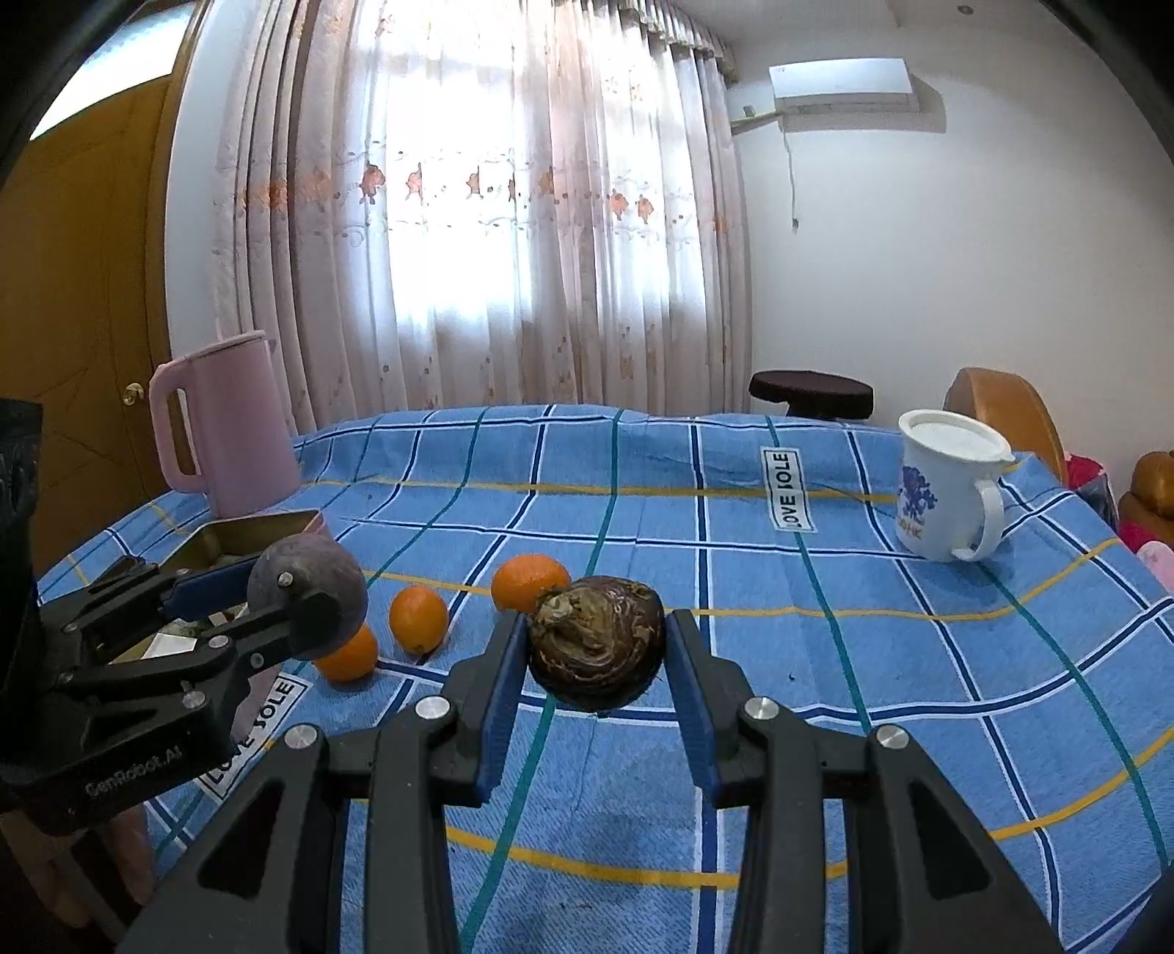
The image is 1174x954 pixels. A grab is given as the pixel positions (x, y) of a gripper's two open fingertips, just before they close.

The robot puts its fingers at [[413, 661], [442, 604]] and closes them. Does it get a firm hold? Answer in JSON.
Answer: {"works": true}

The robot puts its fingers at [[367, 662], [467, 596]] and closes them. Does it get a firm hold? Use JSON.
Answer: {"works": false, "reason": "blocked"}

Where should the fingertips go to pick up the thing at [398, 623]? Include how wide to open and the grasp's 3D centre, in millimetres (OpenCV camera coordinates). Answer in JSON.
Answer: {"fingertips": [[371, 622], [478, 638]], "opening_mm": 74, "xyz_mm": [-99, 72, 242]}

